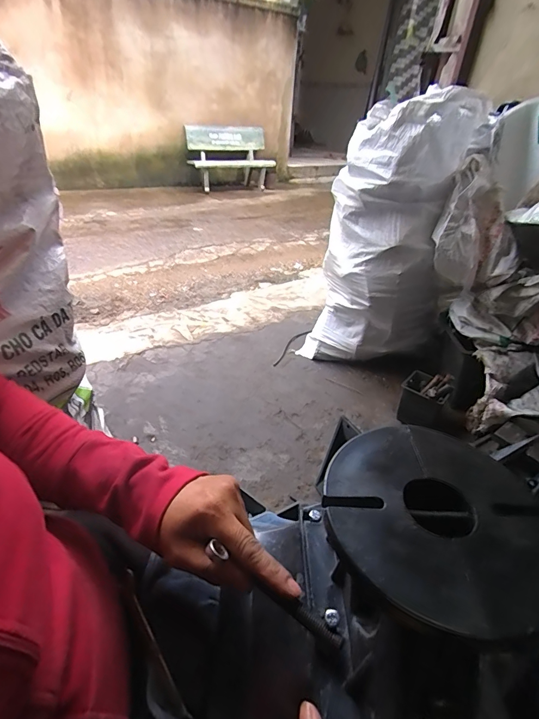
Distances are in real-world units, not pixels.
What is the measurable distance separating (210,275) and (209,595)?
2413 millimetres

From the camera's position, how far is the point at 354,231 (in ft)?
4.108

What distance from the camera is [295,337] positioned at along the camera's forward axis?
163.1cm

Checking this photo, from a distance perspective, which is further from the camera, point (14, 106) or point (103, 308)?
point (103, 308)

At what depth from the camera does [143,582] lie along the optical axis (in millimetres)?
356

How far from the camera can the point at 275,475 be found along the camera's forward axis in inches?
41.12

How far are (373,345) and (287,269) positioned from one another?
147.8 cm

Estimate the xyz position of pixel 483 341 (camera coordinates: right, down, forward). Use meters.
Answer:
(0.666, -0.057, 1.187)

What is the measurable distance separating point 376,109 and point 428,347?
0.829 m

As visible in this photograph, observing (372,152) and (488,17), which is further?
(488,17)

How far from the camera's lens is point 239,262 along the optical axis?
2.869m

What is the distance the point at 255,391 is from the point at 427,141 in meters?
0.917

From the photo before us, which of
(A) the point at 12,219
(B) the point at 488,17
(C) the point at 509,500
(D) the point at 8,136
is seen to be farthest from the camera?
(B) the point at 488,17

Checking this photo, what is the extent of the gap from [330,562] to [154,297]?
2152mm

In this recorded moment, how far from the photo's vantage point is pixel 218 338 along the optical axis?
160.1 cm

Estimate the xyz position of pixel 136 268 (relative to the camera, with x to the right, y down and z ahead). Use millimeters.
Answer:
(-927, -634, 2662)

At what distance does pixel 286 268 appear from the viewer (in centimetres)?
271.1

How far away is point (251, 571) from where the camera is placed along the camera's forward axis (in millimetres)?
283

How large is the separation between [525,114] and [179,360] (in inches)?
59.00

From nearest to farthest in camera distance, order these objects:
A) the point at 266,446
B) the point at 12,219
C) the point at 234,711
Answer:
the point at 234,711
the point at 12,219
the point at 266,446

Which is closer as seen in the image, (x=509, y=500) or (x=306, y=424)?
(x=509, y=500)

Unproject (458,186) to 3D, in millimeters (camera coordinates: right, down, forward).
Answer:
(553, -506, 1113)

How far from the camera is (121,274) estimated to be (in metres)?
2.553
